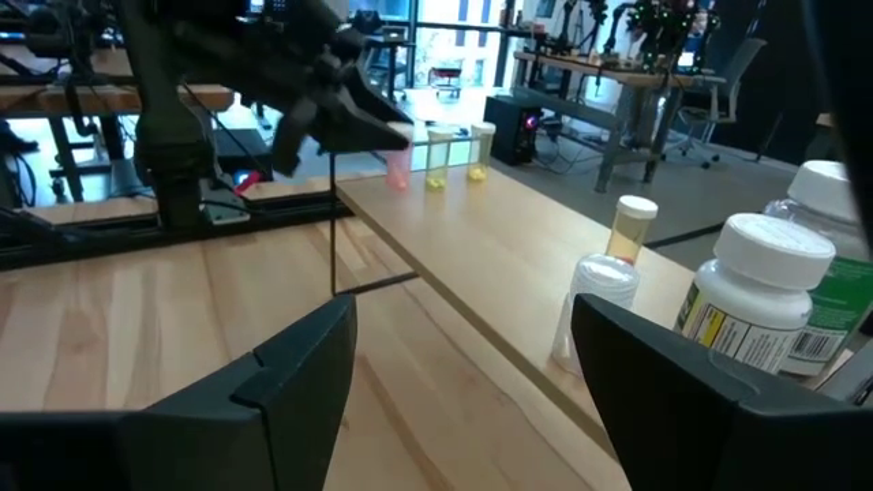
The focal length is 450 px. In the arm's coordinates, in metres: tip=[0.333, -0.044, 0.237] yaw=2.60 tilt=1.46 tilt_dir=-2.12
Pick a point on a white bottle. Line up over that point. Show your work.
White bottle: at (746, 308)
Going straight down, the gripper lands: below the image
Offset right in the image ≈ 0.132 m
Offset up in the image ≈ 0.071 m
Image right, in the arm's axes = (cos(yaw), sin(yaw)) = (cos(2.60), sin(2.60)) = (-0.857, 0.516)
Image up, in the arm's axes = (-sin(yaw), cos(yaw)) = (-0.516, -0.857)
Move = offset right * image right + offset up * image up = 0.132 * (-0.857, 0.516) + 0.071 * (-0.516, -0.857) = (-0.150, 0.007) m
Target = tip + move = (0.333, -0.044) + (-0.150, 0.007) = (0.183, -0.037) m
Distance to move = sqrt((-0.150)^2 + 0.007^2) = 0.150 m
Lined up already (within 0.02 m)? 0.150 >= 0.02, so no
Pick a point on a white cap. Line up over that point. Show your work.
White cap: at (771, 250)
Going straight down, the gripper lands: below the image
Offset right in the image ≈ 0.135 m
Offset up in the image ≈ 0.075 m
Image right, in the arm's axes = (cos(yaw), sin(yaw)) = (cos(2.60), sin(2.60)) = (-0.857, 0.516)
Image up, in the arm's axes = (-sin(yaw), cos(yaw)) = (-0.516, -0.857)
Move = offset right * image right + offset up * image up = 0.135 * (-0.857, 0.516) + 0.075 * (-0.516, -0.857) = (-0.154, 0.005) m
Target = tip + move = (0.333, -0.044) + (-0.154, 0.005) = (0.179, -0.039) m
Distance to move = sqrt((-0.154)^2 + 0.005^2) = 0.154 m
Lined up already (within 0.02 m)? 0.154 >= 0.02, so no
